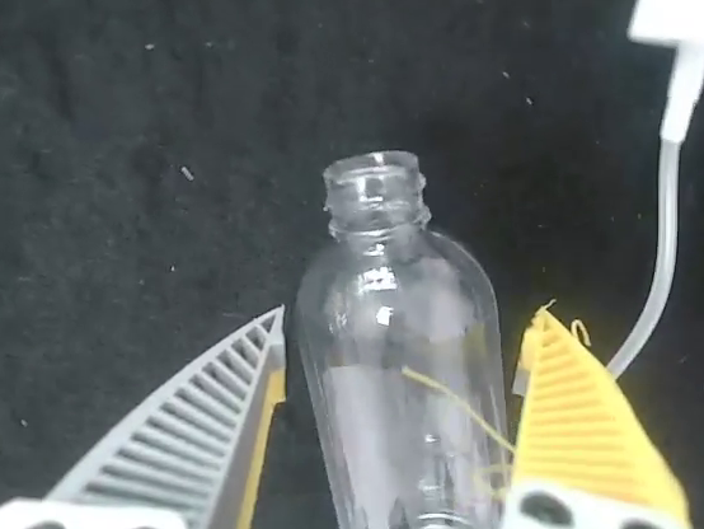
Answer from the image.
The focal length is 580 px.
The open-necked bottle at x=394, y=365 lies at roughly 10.8 centimeters from the camera.
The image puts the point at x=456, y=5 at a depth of 11.8 centimeters.
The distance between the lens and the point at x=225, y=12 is 12.1 centimeters.
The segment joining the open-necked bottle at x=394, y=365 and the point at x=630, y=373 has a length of 7.6 centimeters.
